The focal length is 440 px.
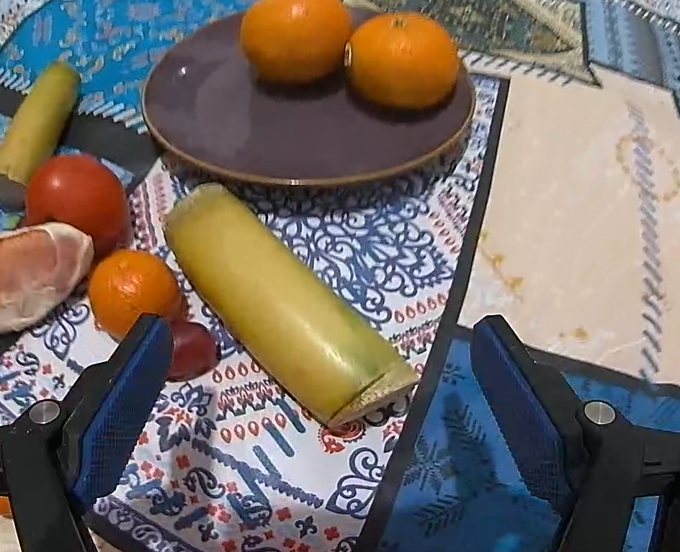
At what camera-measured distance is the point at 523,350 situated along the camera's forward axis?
97mm

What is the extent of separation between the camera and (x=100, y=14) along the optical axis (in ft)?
0.96

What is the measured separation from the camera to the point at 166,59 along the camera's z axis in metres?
0.24

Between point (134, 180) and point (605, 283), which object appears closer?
point (605, 283)

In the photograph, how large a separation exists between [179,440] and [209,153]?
134mm

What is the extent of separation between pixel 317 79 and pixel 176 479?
217mm

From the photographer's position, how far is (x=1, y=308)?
156 millimetres

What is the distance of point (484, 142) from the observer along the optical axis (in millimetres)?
241

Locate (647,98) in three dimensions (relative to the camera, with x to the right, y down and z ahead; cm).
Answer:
(27.0, -14.0, 29.5)

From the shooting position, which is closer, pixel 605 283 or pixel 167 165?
pixel 605 283

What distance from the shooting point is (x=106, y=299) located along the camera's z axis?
15.3cm

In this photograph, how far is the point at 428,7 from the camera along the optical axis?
353mm

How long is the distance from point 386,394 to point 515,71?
25.6 cm

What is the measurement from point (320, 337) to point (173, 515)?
0.278 feet

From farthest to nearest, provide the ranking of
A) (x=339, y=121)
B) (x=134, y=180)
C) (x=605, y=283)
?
(x=339, y=121) → (x=134, y=180) → (x=605, y=283)

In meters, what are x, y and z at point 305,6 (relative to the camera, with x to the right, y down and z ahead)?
(-0.019, -0.149, 0.215)

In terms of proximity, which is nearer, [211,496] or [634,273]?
[211,496]

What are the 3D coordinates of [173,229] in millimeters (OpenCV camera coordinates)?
(-68, -18, 172)

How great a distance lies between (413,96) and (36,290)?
0.684ft

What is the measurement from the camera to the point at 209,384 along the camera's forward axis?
0.16 metres

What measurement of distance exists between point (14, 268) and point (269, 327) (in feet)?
0.38

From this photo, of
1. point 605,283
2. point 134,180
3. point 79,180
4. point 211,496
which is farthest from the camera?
point 134,180

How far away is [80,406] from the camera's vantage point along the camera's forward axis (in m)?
0.07
